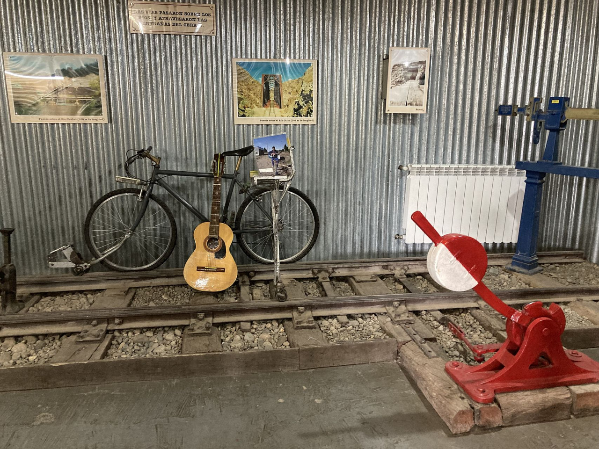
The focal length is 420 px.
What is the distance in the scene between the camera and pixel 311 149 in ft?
16.5

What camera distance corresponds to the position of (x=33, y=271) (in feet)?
16.1

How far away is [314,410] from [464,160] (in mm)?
3792

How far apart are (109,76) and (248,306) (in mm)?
2941

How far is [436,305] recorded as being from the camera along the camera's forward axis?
4051 mm

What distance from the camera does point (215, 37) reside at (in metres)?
4.62

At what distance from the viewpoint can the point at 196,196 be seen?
16.3 feet

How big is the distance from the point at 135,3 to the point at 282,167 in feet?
8.00

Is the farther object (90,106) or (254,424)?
(90,106)

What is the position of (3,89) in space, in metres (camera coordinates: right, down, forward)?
(-3.11, -1.42, 4.45)

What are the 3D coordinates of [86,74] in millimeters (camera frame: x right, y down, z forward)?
(-2273, -1600, 4516)

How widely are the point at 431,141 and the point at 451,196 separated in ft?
2.39

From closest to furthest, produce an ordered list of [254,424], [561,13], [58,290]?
[254,424]
[58,290]
[561,13]

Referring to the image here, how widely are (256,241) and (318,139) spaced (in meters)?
1.43

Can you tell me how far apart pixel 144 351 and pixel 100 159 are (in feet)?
7.96

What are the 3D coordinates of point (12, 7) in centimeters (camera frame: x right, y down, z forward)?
(-293, -222, 433)

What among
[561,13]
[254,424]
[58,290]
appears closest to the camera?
[254,424]

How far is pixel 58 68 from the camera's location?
4.48m

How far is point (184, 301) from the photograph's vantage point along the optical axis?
4.18 meters

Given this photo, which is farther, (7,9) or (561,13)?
(561,13)

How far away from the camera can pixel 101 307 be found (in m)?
3.89

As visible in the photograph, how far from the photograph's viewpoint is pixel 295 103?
16.0 ft
